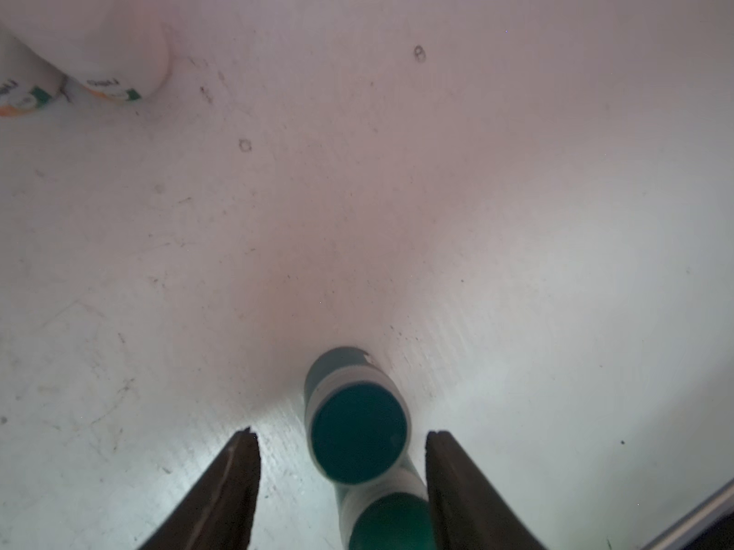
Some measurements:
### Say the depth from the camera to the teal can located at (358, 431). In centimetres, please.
10 cm

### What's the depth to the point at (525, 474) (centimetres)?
15 cm

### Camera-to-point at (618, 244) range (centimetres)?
15 cm

